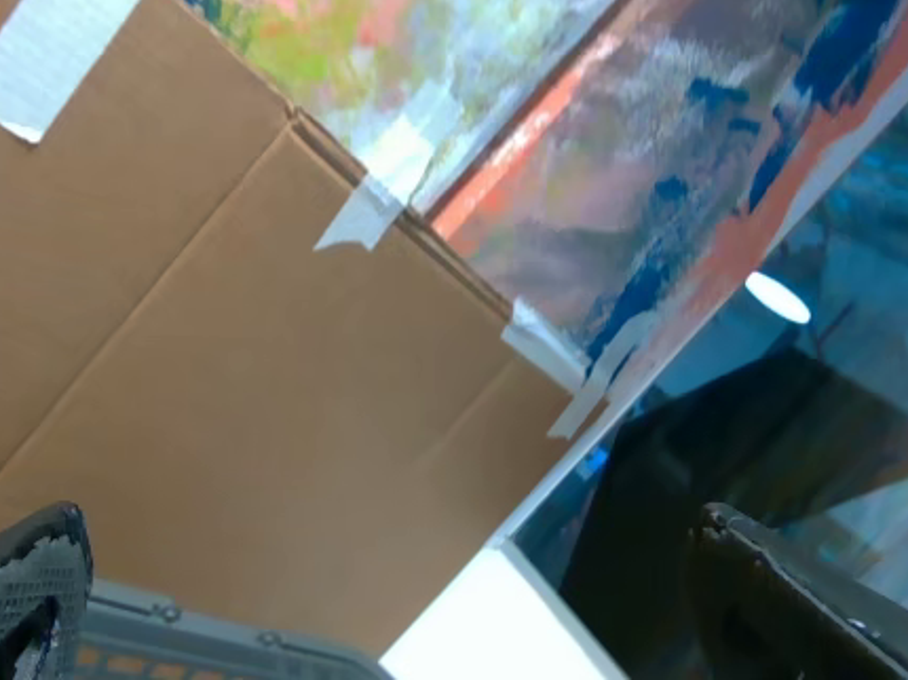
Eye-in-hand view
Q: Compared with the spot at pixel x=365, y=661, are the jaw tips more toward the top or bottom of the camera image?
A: top
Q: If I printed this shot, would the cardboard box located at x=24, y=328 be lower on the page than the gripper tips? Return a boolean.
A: false
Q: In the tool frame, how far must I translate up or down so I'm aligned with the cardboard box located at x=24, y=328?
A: 14.8 cm down
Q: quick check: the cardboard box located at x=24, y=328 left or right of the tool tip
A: left
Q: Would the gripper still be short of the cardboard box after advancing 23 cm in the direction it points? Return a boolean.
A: true
